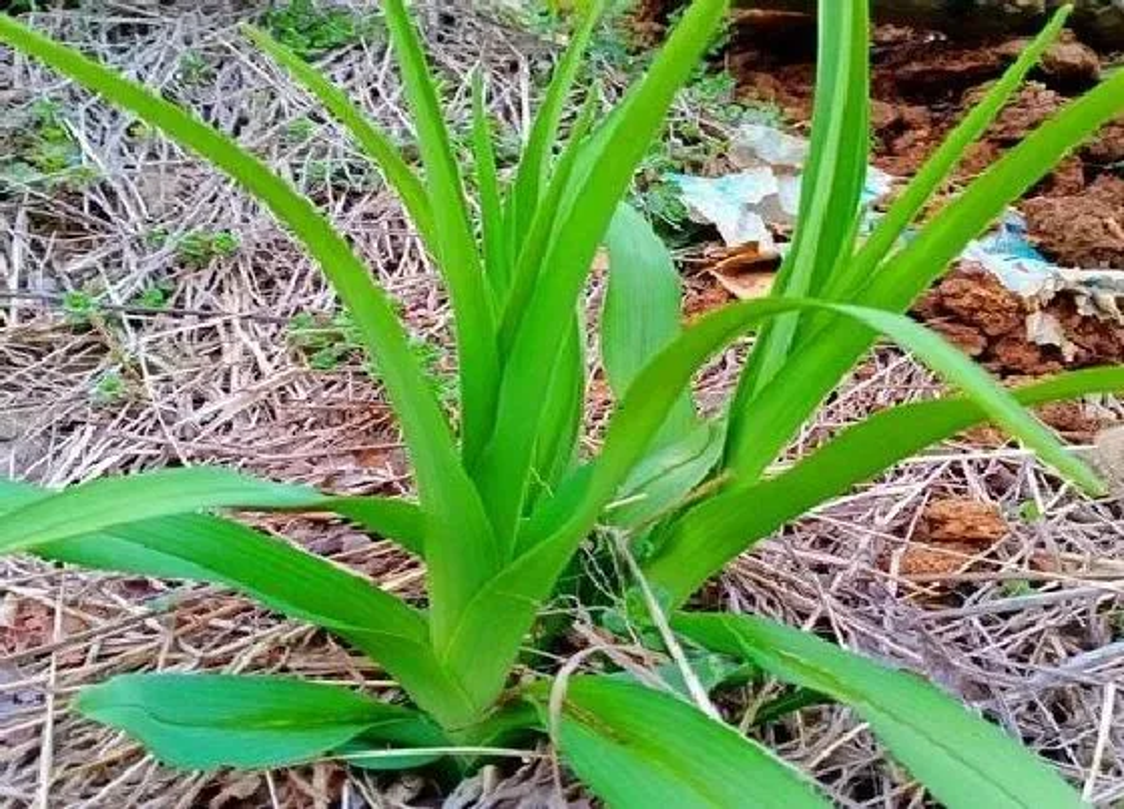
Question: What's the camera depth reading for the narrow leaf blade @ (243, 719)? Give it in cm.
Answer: approximately 89.9cm

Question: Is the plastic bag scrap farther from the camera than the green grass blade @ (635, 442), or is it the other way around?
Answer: the plastic bag scrap

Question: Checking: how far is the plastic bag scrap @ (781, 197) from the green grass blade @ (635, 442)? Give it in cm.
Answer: approximately 72.2cm

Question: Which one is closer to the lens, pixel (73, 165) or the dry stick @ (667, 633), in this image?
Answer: the dry stick @ (667, 633)

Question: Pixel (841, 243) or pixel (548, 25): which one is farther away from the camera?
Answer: pixel (548, 25)

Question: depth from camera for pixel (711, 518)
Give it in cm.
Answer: approximately 94.0cm

